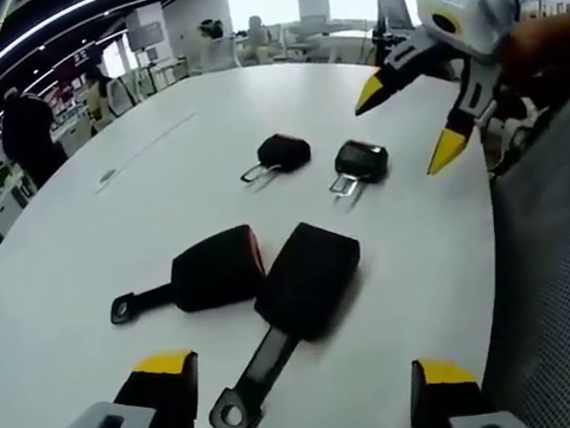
> Seen from the camera, which is farther off, point (423, 224) or point (184, 96)?
point (184, 96)
> So how far is point (508, 268) from point (184, 96), in cm?
78.3
> Depth reading at point (438, 258), in cm?
18.1
> How far is point (410, 256) from me, looking through this camera, in cm?
18.8
> Find the real distance, not the image one, between point (124, 54) and point (175, 74). Report lengths in cm.
113.0
> Now determine: point (175, 74) or point (508, 268), which is farther from the camera?
point (175, 74)
> Estimate the camera's range to point (124, 54). Report lengths in cm.
274.8
